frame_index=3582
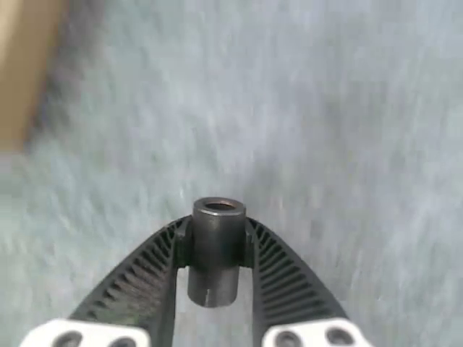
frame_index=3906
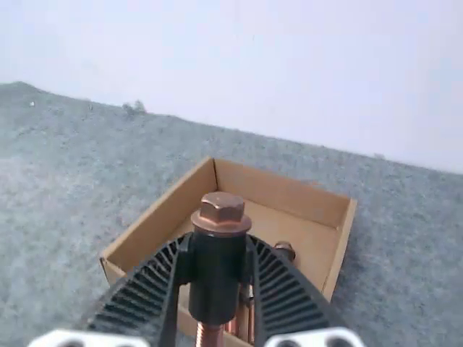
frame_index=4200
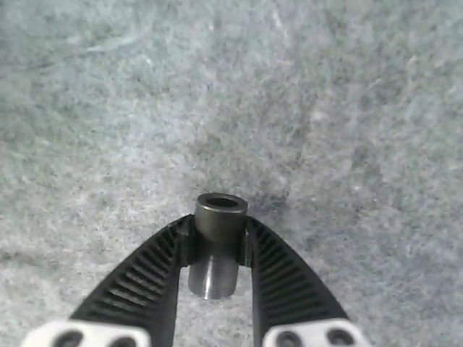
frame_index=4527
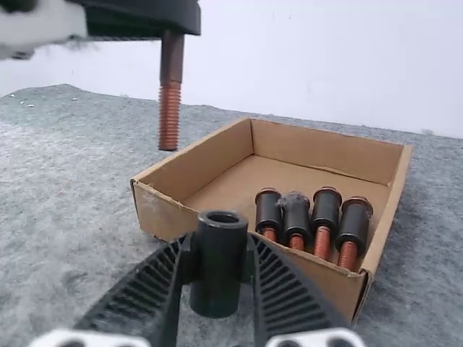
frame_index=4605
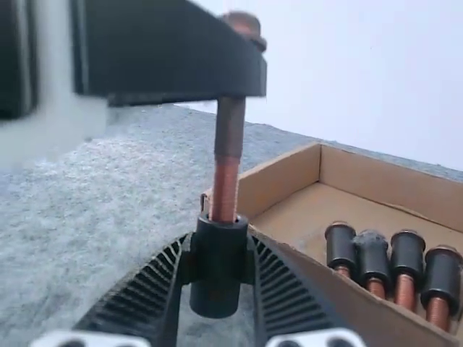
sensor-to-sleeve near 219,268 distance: 10.5cm
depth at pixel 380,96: 38.0cm
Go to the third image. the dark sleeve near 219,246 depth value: 11.1cm
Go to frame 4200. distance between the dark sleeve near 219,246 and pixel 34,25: 10.2cm
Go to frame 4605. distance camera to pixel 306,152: 28.2cm
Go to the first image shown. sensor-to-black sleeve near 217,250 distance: 11.1cm
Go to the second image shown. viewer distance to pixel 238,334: 22.2cm
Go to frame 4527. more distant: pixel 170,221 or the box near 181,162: The box near 181,162
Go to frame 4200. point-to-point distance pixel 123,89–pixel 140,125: 1.4cm
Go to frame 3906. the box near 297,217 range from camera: 31.4cm
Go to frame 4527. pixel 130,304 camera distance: 8.3cm
